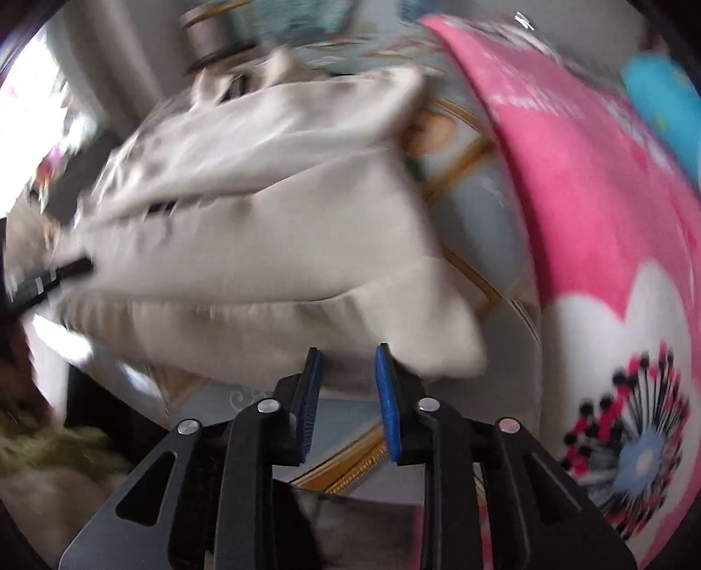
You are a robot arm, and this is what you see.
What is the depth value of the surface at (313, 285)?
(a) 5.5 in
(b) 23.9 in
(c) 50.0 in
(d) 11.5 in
(a) 5.5 in
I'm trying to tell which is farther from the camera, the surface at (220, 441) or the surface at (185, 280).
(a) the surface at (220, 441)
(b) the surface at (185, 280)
(b) the surface at (185, 280)
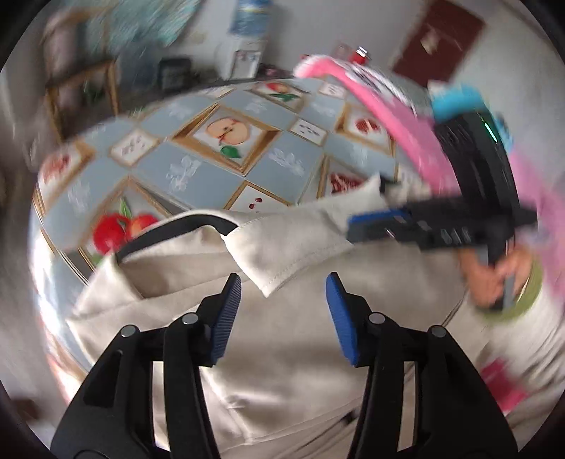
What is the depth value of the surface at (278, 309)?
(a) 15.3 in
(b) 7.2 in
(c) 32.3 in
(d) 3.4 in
(b) 7.2 in
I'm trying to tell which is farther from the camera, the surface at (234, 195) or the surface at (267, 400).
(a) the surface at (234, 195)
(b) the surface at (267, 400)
(a) the surface at (234, 195)
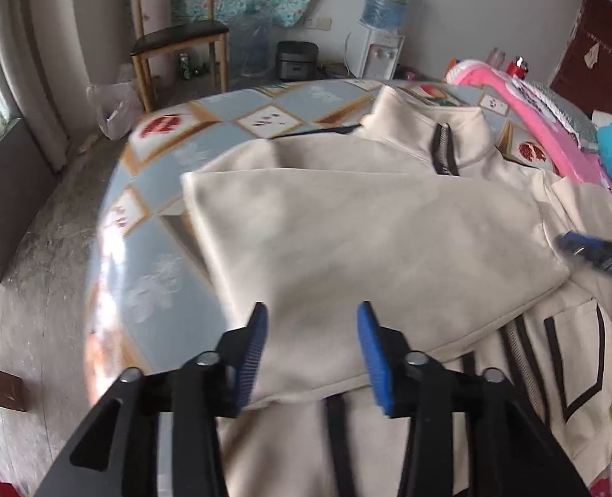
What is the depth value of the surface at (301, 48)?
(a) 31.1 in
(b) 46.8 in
(b) 46.8 in
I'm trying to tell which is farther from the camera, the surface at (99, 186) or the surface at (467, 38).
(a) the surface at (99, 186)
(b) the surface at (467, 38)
(b) the surface at (467, 38)
